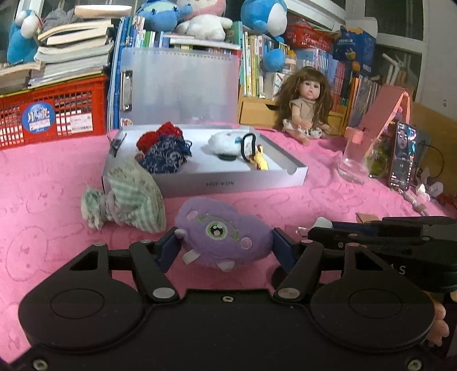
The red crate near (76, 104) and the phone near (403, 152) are 785 millimeters apart.
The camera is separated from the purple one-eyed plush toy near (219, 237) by 133 millimeters.
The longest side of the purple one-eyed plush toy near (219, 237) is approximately 65 millimeters.
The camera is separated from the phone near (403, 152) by 380 millimeters.
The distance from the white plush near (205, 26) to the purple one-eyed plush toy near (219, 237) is 604 millimeters.
